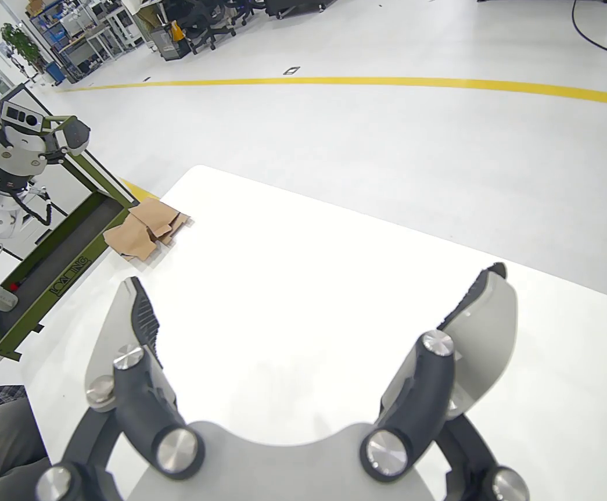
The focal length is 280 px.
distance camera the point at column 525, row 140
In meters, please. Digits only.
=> 1.25
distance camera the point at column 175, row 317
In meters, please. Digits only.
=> 0.46
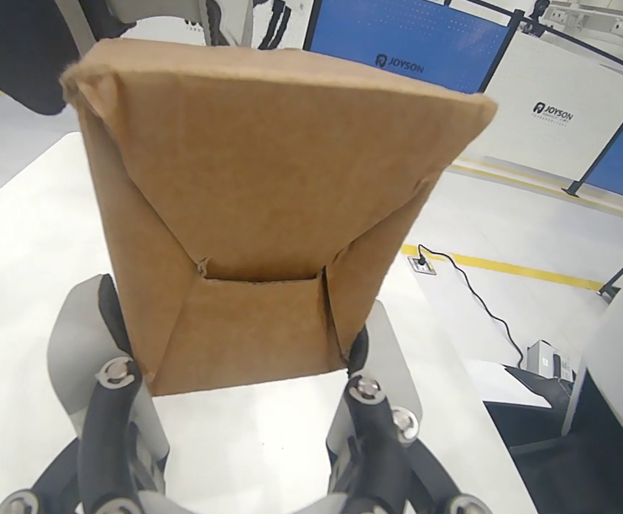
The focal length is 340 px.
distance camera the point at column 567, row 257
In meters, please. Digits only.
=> 2.51
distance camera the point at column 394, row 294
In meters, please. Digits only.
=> 0.49
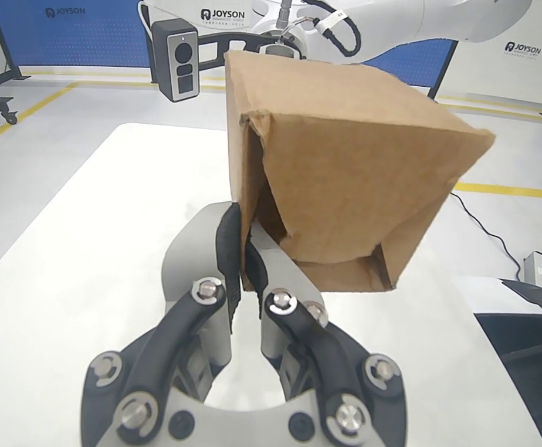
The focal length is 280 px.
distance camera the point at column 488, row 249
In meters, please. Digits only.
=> 1.45
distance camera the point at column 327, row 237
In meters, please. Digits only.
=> 0.12
